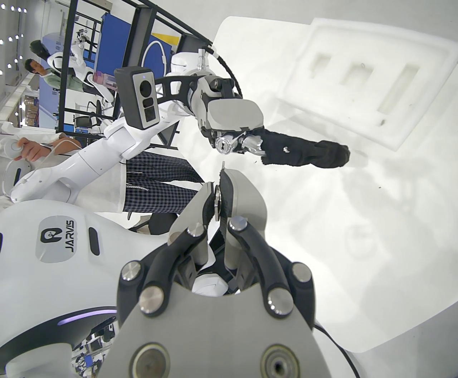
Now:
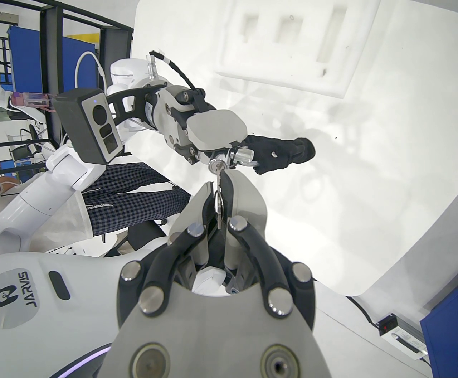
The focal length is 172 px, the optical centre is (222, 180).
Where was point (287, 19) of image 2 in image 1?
[357, 65]
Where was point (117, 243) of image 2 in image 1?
[139, 224]
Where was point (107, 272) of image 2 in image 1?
[133, 245]
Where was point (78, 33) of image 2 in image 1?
[160, 33]
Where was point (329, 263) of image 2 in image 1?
[338, 311]
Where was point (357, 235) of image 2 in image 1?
[376, 291]
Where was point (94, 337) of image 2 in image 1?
[106, 298]
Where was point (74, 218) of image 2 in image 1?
[113, 191]
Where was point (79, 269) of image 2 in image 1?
[112, 234]
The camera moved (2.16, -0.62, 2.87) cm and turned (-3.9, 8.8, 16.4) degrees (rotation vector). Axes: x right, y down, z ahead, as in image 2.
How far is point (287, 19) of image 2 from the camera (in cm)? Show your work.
In image 1: (357, 65)
Lens distortion: too large to triangulate
Depth ~ 32.2 cm
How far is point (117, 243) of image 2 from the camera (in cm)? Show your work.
In image 1: (139, 224)
Lens distortion: small
Corrected for the turn = (139, 224) rotated by (3.9, -8.8, -16.4) degrees = (122, 242)
Parallax in x = 122 - 117 = 5 px, too small to triangulate
Depth ~ 130.6 cm
